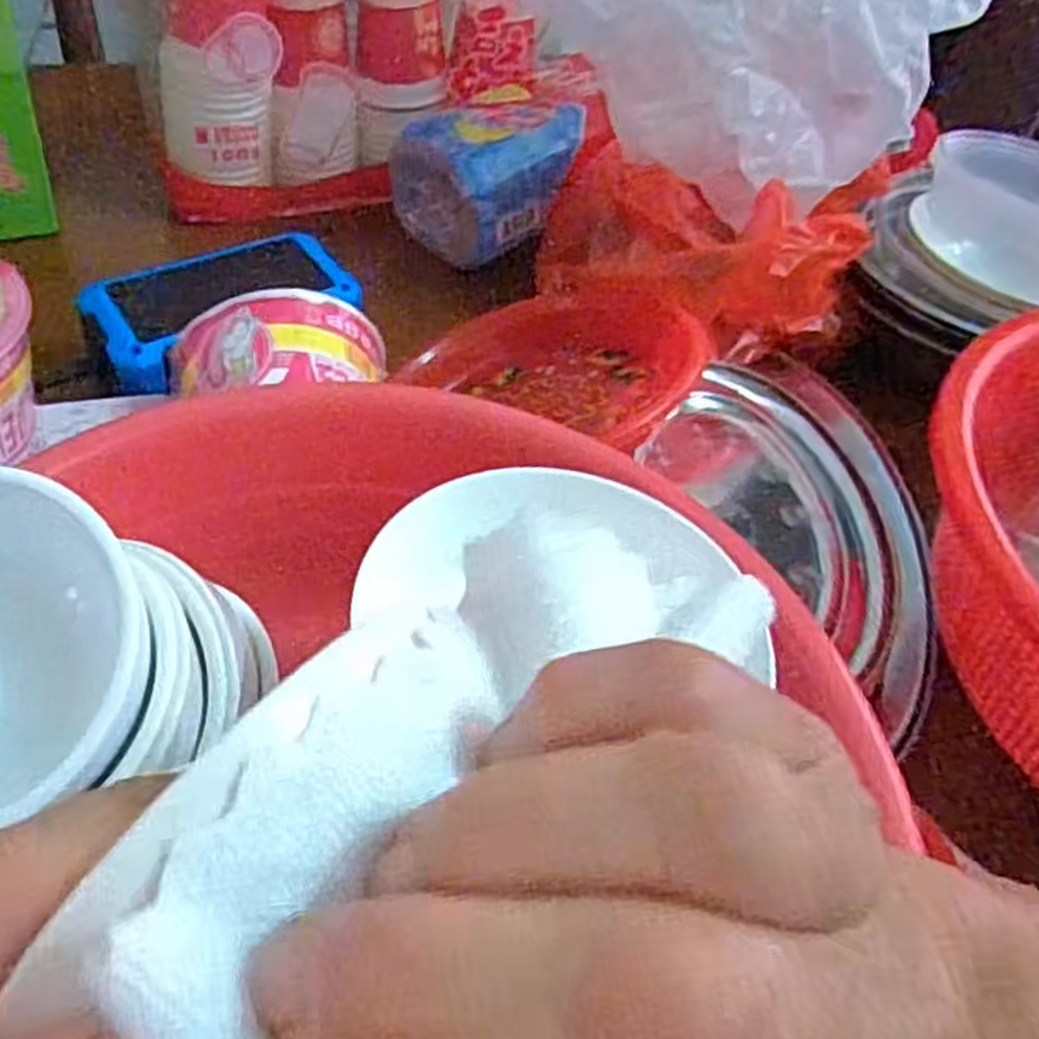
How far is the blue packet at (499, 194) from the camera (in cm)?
59.3
